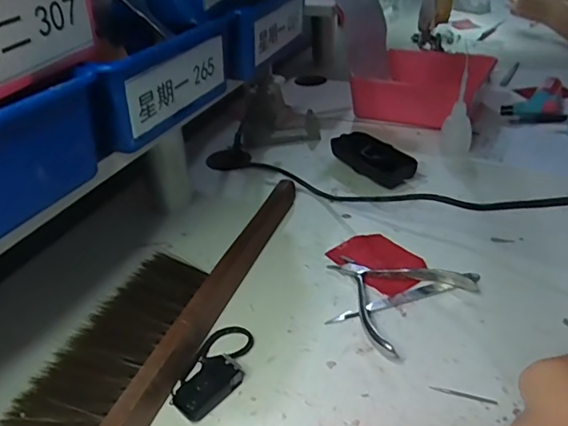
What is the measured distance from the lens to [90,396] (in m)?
0.310

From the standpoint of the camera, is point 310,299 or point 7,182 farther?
point 310,299

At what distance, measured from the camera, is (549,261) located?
42.0 centimetres

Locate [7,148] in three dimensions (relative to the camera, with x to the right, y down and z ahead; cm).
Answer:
(-13.5, -3.1, 23.5)

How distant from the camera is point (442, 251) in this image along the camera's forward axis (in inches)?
17.51

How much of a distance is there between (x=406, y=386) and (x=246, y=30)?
0.318 metres

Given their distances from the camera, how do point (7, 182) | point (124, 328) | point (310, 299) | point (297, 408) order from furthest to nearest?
point (310, 299)
point (124, 328)
point (297, 408)
point (7, 182)

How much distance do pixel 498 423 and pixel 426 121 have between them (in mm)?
458

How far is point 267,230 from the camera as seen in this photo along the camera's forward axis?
18.61 inches

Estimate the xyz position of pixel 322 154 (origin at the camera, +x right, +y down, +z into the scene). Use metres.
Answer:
(0.050, -0.078, 0.636)

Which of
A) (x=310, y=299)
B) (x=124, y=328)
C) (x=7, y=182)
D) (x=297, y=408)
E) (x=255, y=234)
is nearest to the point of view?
(x=7, y=182)

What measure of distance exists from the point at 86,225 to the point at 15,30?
10.16 inches

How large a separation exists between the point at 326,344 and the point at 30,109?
0.820 feet

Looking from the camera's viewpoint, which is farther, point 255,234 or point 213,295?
point 255,234

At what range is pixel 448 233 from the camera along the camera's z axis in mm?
466

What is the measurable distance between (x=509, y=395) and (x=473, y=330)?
59 mm

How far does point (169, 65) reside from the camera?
1.103 ft

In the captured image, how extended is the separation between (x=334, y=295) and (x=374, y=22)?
1.692 ft

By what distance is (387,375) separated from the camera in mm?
334

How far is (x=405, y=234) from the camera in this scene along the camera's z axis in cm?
47.1

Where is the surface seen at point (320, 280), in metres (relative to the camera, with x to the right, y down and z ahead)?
(0.032, 0.059, 0.420)

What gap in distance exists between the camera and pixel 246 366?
34.7cm

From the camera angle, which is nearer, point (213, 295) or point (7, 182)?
point (7, 182)
